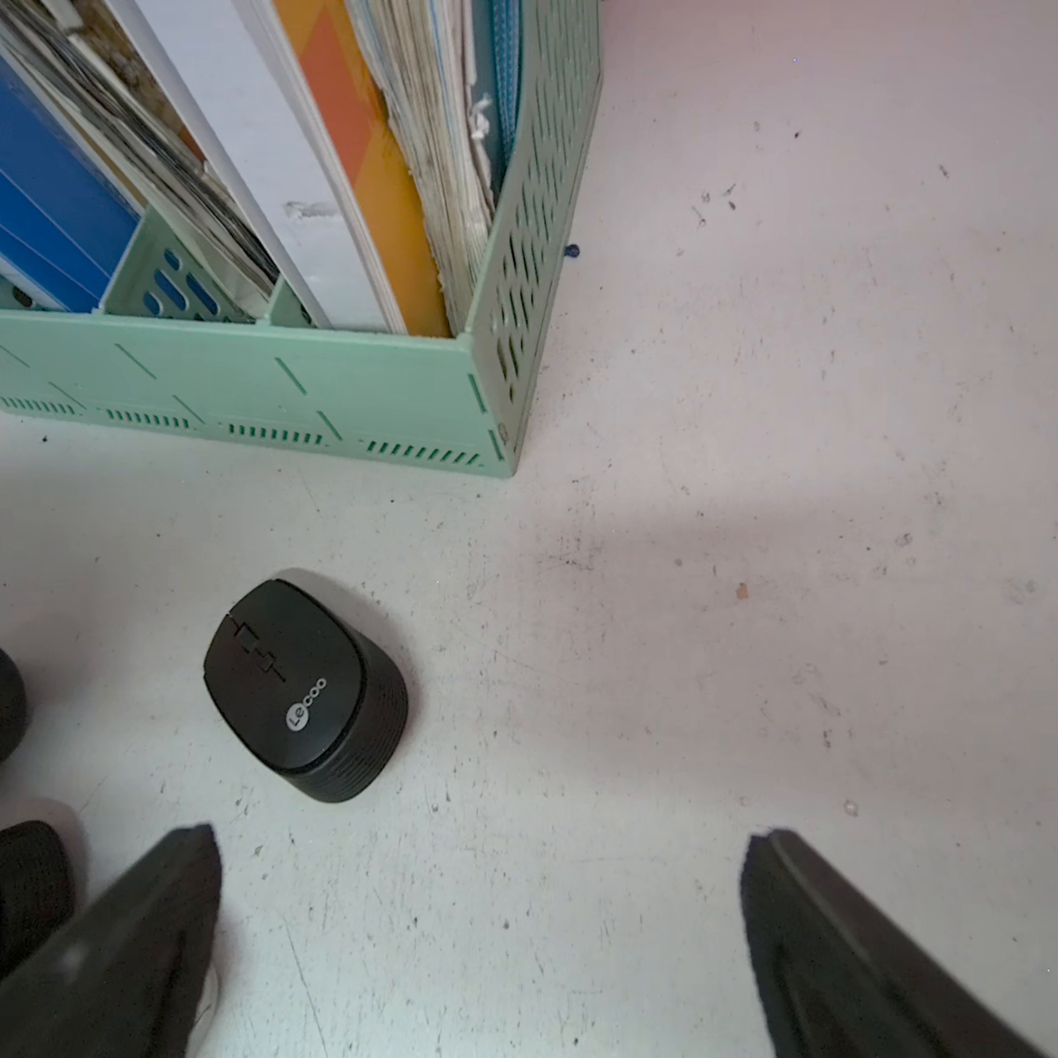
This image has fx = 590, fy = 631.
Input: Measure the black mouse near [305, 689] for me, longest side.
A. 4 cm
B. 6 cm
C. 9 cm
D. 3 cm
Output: C
